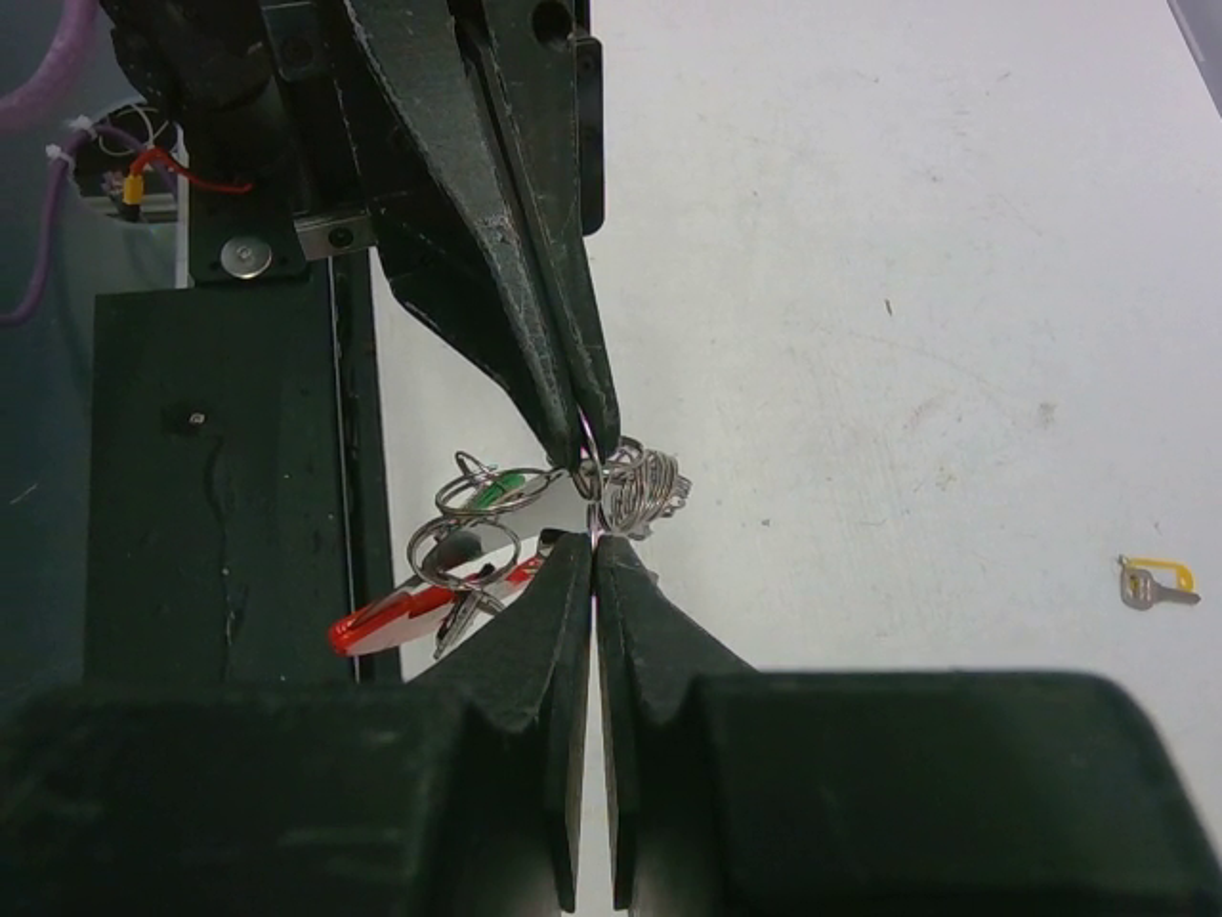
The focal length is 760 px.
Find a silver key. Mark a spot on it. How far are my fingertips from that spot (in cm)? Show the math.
Where the fingertips would meet: pixel (592, 550), depth ≈ 14.9 cm
Silver key: pixel (1142, 591), depth ≈ 47.9 cm
Ahead = object depth - fingertip depth = 47.9 - 14.9 = 33.0 cm
Right of the fingertips ≈ 34.8 cm
Down from the fingertips ≈ 6.8 cm
Total distance = √(ahead² + right² + down²) = √(33.0² + 34.8² + 6.8²) = 48.4 cm
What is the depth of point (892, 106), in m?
0.583
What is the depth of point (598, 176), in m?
0.198
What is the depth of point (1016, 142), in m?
0.589
